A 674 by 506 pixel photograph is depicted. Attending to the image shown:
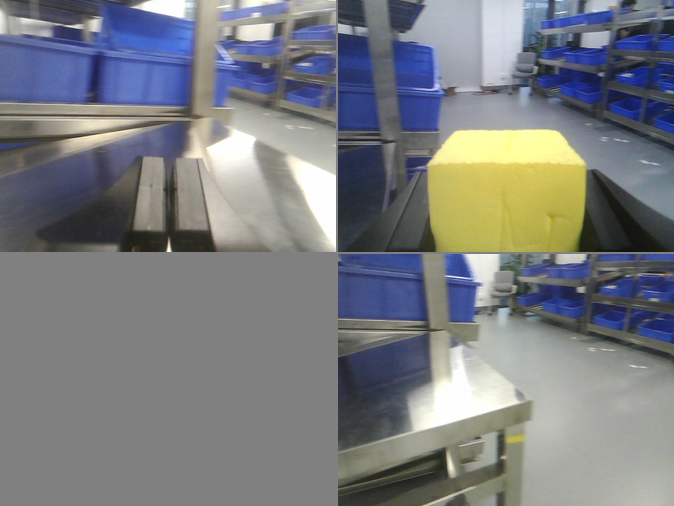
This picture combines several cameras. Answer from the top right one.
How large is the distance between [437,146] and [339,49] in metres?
0.610

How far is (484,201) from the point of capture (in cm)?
7.7

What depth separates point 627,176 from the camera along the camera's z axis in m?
2.164

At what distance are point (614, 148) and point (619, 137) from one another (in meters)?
0.347

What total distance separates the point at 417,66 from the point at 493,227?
1281mm

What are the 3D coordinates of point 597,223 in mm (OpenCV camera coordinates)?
(28, 32, 80)

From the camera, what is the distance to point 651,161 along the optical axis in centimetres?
240.8

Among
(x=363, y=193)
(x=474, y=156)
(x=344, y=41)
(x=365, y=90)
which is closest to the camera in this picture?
(x=474, y=156)

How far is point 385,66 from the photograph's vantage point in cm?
72.2

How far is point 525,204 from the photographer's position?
78 mm

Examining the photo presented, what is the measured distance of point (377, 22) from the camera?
697 mm

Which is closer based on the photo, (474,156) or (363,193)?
(474,156)

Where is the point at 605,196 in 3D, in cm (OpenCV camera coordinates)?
(3.5, 2.8, 9.3)

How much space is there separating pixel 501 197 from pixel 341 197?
0.595 m

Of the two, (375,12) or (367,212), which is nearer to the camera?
(367,212)

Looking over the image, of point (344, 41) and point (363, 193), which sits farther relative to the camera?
point (344, 41)

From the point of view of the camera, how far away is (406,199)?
0.304 feet

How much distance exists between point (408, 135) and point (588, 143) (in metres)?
2.256

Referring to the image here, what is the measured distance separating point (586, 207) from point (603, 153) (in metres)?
2.660

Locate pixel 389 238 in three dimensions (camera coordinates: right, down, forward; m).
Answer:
(-0.033, 0.034, 0.074)

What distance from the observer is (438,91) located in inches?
37.02

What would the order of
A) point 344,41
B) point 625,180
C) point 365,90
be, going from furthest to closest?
point 625,180, point 344,41, point 365,90

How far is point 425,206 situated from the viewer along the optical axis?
3.46 inches
